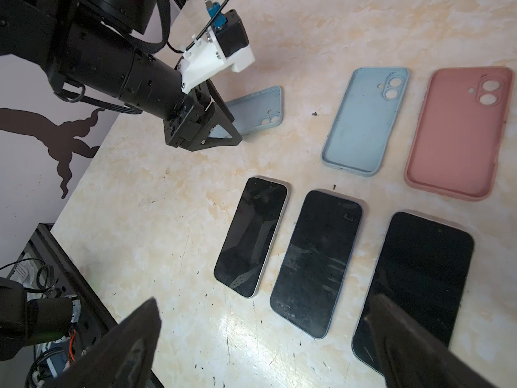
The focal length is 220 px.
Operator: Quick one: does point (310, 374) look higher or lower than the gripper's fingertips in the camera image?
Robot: In the camera image, point (310, 374) appears lower than the gripper's fingertips.
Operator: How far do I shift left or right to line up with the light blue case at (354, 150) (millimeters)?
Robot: Estimate: 115 mm right.
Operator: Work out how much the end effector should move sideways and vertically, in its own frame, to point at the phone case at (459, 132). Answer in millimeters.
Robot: It's 215 mm right and 30 mm up in the gripper's frame.
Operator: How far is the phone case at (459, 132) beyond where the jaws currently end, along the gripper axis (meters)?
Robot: About 0.18 m, forward only.
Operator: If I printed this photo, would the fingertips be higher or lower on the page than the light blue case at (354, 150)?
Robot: In the photo, the fingertips appear lower than the light blue case at (354, 150).
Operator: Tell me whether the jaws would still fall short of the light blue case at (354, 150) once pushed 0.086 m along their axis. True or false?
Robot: True
